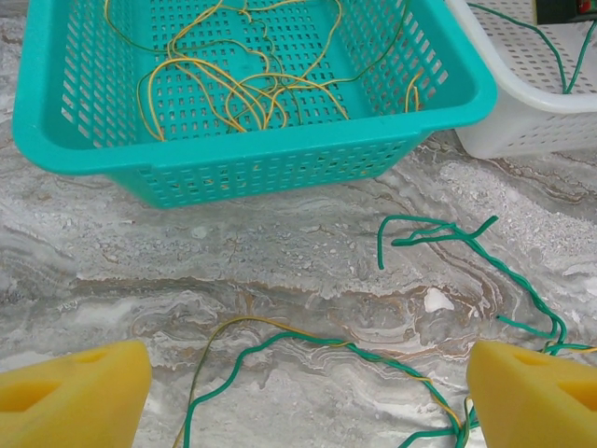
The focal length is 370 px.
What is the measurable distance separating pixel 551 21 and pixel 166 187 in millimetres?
341

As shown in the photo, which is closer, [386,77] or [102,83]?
[102,83]

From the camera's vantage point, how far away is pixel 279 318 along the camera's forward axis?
0.806 ft

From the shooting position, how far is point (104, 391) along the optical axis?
0.246 ft

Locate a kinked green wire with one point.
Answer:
(469,238)

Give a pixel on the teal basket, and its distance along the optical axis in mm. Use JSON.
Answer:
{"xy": [253, 140], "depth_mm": 180}

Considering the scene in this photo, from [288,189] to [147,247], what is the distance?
0.367 ft

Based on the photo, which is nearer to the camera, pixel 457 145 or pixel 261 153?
pixel 261 153

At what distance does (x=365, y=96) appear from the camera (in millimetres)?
332

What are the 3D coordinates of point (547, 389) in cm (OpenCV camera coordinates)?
(4.5, 3.0, 6.6)

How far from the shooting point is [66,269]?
0.248 metres

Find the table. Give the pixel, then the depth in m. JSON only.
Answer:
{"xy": [234, 262], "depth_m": 0.261}

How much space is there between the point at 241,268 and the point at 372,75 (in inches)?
7.97

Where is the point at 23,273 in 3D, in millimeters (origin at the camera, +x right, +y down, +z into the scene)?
(-188, 33, 244)

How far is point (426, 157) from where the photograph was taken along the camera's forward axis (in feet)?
1.060

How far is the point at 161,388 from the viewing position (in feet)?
0.719

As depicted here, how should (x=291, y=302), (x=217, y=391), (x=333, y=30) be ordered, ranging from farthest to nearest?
(x=333, y=30) > (x=291, y=302) > (x=217, y=391)

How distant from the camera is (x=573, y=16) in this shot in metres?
0.271

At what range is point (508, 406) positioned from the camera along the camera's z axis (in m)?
0.076

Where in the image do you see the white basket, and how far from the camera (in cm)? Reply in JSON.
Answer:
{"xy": [522, 122], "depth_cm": 25.2}

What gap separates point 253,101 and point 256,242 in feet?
0.444
